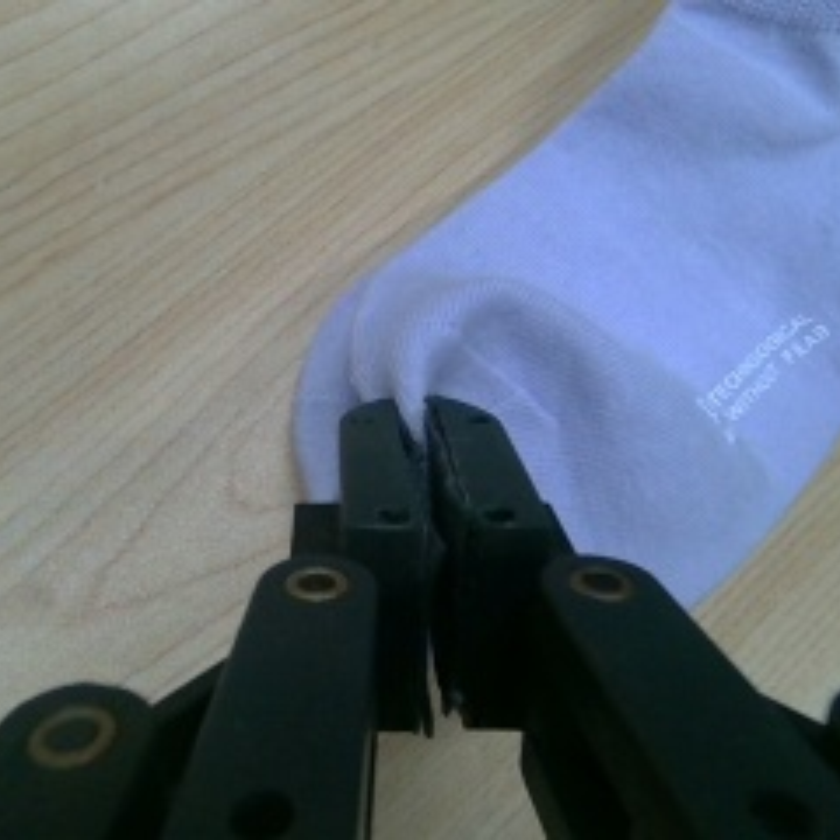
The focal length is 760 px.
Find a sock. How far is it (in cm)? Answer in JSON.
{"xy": [792, 201], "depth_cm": 15.7}
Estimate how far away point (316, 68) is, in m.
0.165
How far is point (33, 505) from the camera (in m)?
0.125
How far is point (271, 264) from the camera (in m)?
0.147
